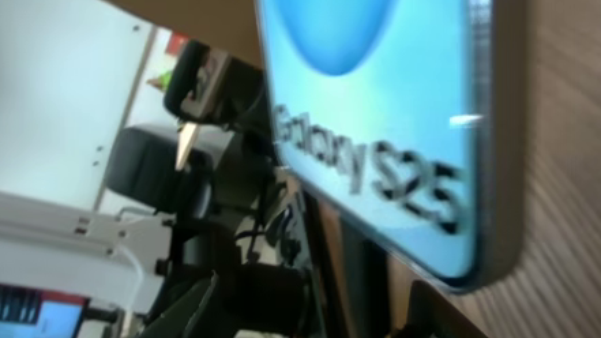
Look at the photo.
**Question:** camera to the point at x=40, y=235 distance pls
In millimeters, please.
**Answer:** Approx. 319 millimeters.

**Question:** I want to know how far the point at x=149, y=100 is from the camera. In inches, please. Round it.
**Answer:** Approx. 95 inches.

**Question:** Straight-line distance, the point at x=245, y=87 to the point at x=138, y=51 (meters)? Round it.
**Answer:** Approx. 0.79 meters.

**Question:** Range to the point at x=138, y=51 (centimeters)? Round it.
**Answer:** Approx. 226 centimeters.

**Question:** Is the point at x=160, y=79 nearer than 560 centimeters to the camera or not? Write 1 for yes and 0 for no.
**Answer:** 1

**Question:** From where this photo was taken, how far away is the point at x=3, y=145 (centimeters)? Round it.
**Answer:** Approx. 239 centimeters.

